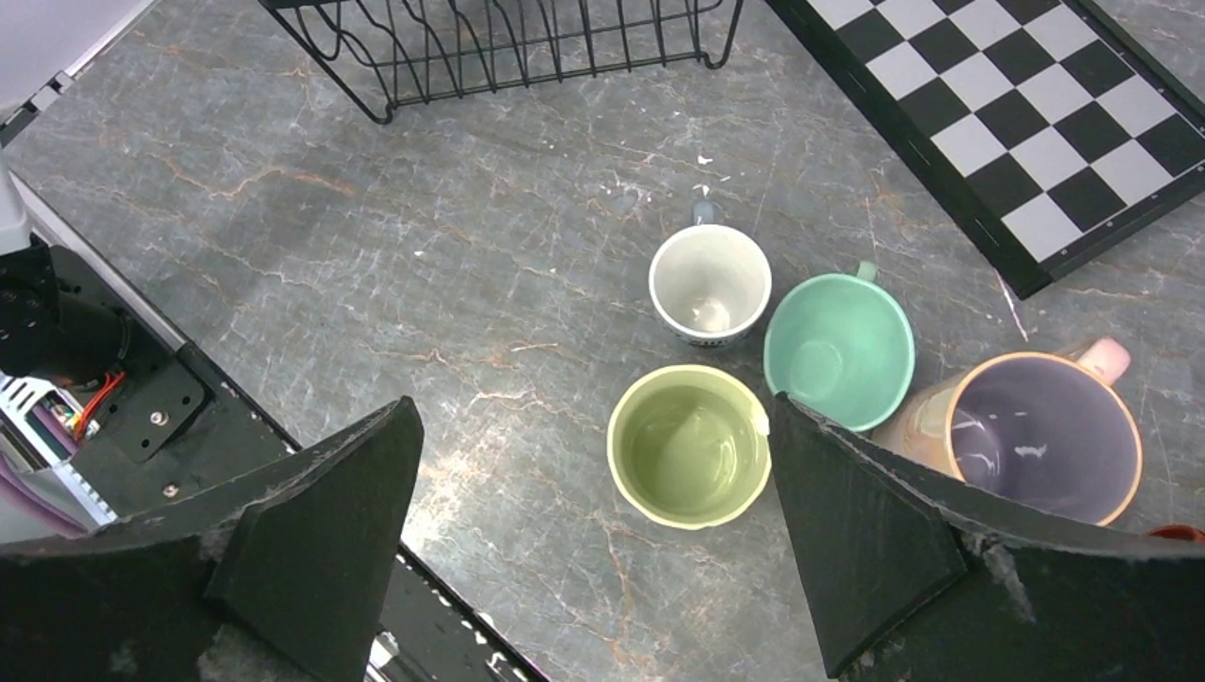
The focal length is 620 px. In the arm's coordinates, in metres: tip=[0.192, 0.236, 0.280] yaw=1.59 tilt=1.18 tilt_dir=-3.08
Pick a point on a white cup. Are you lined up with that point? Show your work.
White cup: at (709, 270)
Where the gripper would land if lowered straight down: (632, 476)
Error right in the image ≈ 0.050 m
Error up in the image ≈ 0.129 m
Image right, in the arm's axes = (cos(yaw), sin(yaw)) = (cos(1.59), sin(1.59)) = (-0.019, 1.000)
Image up, in the arm's axes = (-sin(yaw), cos(yaw)) = (-1.000, -0.019)
Move = error right × image right + error up × image up = 0.050 × (-0.019, 1.000) + 0.129 × (-1.000, -0.019) = (-0.130, 0.048) m
Target = tip + move = (0.192, 0.236) + (-0.130, 0.048) = (0.062, 0.284) m
Distance to move = √((-0.130)² + 0.048²) = 0.139 m
Lined up (within 0.02 m)? 0.139 ≥ 0.02, so no
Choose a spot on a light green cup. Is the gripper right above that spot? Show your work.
Light green cup: at (839, 355)
Where the gripper would land if lowered straight down: (632, 476)
Error right in the image ≈ 0.138 m
Error up in the image ≈ 0.082 m
Image right, in the arm's axes = (cos(yaw), sin(yaw)) = (cos(1.59), sin(1.59)) = (-0.019, 1.000)
Image up, in the arm's axes = (-sin(yaw), cos(yaw)) = (-1.000, -0.019)
Move = error right × image right + error up × image up = 0.138 × (-0.019, 1.000) + 0.082 × (-1.000, -0.019) = (-0.085, 0.136) m
Target = tip + move = (0.192, 0.236) + (-0.085, 0.136) = (0.107, 0.372) m
Distance to move = √((-0.085)² + 0.136²) = 0.160 m
Lined up (within 0.02 m)? 0.160 ≥ 0.02, so no
